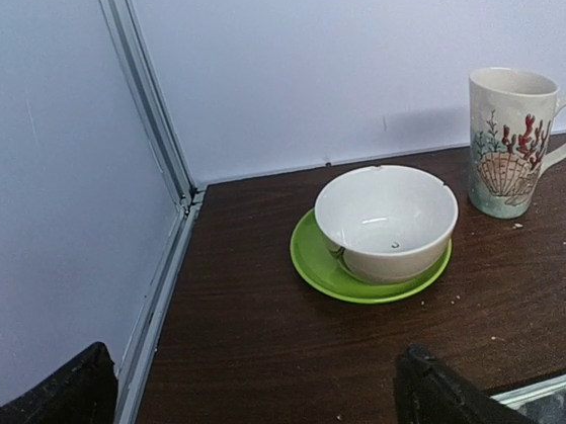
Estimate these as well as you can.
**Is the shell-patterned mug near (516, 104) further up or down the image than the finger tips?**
up

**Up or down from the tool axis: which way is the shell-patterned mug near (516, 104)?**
up

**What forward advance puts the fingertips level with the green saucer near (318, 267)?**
approx. 0.178 meters

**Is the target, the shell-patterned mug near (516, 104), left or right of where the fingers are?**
right

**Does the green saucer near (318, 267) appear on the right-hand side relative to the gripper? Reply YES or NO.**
YES

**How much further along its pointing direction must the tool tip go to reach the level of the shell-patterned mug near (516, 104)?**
approx. 0.171 meters

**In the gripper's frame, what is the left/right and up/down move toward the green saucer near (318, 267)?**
right by 0.057 meters, then down by 0.097 meters

